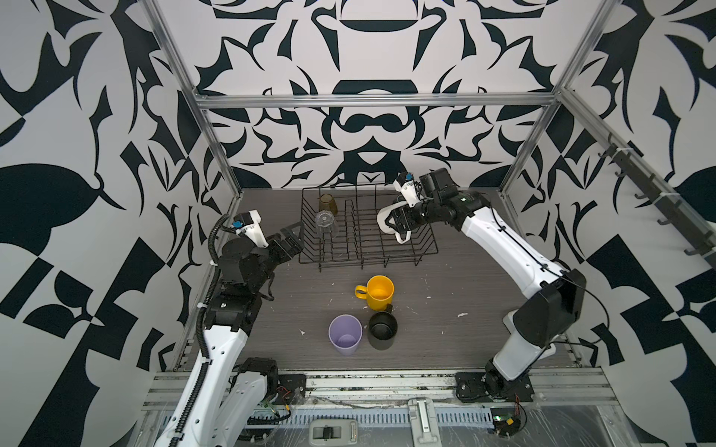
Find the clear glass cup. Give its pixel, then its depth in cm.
(325, 220), 98.5 cm
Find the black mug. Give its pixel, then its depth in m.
(383, 326), 0.854 m
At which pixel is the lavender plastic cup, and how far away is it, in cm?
(345, 330), 73.5 cm
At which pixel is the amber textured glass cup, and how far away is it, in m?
(327, 203), 1.058 m
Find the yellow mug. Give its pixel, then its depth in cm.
(378, 291), 91.8 cm
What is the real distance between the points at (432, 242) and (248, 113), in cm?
78.4
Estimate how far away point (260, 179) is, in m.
1.237
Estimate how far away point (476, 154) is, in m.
1.151
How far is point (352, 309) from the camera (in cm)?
89.9
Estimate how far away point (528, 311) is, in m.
0.479
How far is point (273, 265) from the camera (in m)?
0.625
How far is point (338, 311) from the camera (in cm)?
89.9
